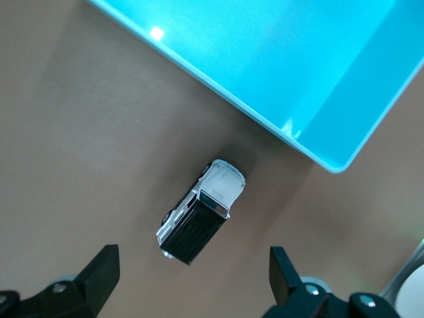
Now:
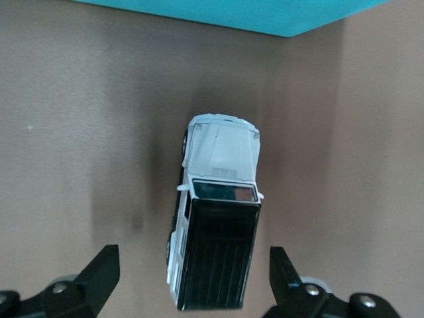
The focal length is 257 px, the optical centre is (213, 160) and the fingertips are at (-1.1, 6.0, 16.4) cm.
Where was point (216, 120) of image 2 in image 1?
[227, 167]
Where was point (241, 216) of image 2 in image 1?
[214, 220]
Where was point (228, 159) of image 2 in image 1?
[223, 189]
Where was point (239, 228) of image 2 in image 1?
[210, 225]
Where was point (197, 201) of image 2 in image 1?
[198, 201]
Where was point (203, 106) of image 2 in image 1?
[225, 155]
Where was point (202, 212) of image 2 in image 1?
[197, 208]
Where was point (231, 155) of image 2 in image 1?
[225, 188]
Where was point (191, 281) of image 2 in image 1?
[175, 237]
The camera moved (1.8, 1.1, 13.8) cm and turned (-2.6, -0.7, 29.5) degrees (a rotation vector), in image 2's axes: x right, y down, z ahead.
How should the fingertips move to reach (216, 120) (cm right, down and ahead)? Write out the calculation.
Same point in image 1: (227, 167)
Lens distortion: small
Corrected for the turn = (227, 167) rotated by (2.6, 0.7, -29.5) degrees = (229, 147)
Disparity in y = 147 - 120 = 27 px
Pixels from centre = 147 - 160 = -13 px
Depth = (focal length × move down - pixels from centre × move ahead) / disparity = (257 × 1.1 - (-13) × 13.8) / 27 = (282.7 - (-179.4)) / 27 = 462.1 / 27 = 17.1 cm
Right of the camera = (x - centre x) × depth / focal length = (216 - 213) × 17.1 / 257 = 0.2 cm
Down from the camera = (y - centre y) × depth / focal length = (120 - 160) × 17.1 / 257 = -2.7 cm
From the fingertips = (right, down, depth) - fingertips = (0.2, -2.7, 17.1) - (-1.1, 6.0, 16.4) = (1.3, -8.7, 0.7) cm
Would closing now pinch that exact spot? no
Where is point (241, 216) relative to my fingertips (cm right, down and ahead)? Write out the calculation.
Same point in image 1: (214, 220)
Lens distortion: small
Corrected for the turn = (214, 220) rotated by (2.6, 0.7, -29.5) degrees = (243, 199)
Disparity in y = 199 - 216 = -17 px
Pixels from centre = 199 - 160 = 39 px
Depth = (focal length × move down - pixels from centre × move ahead) / disparity = (257 × 1.1 - 39 × 13.8) / (-17) = (282.7 - 538.2) / (-17) = -255.5 / (-17) = 15.0 cm
Right of the camera = (x - centre x) × depth / focal length = (241 - 213) × 15.0 / 257 = 1.6 cm
Down from the camera = (y - centre y) × depth / focal length = (216 - 160) × 15.0 / 257 = 3.3 cm
From the fingertips = (right, down, depth) - fingertips = (1.6, 3.3, 15.0) - (-1.1, 6.0, 16.4) = (2.7, -2.7, -1.4) cm
Would closing now pinch that exact spot? no
